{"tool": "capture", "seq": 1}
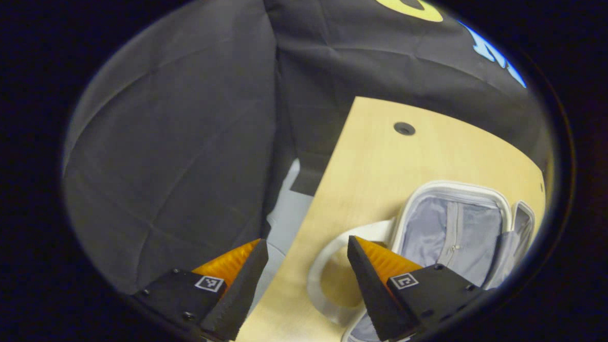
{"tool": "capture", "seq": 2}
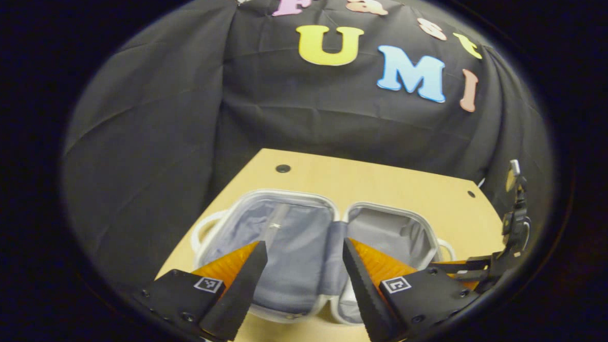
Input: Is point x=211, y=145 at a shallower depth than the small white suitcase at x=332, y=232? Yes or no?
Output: No
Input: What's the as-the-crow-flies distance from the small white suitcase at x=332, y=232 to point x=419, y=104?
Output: ~87.2 centimeters
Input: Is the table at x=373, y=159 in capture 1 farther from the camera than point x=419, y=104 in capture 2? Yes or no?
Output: No
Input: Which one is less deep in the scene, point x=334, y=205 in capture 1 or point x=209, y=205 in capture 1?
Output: Point x=334, y=205 in capture 1
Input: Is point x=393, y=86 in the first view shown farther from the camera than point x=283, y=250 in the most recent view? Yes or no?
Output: Yes
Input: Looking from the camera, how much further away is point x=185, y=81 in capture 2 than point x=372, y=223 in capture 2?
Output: ~21.0 centimeters
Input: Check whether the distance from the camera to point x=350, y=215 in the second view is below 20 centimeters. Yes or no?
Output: No
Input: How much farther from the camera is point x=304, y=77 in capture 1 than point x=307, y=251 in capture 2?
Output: 45.0 centimeters
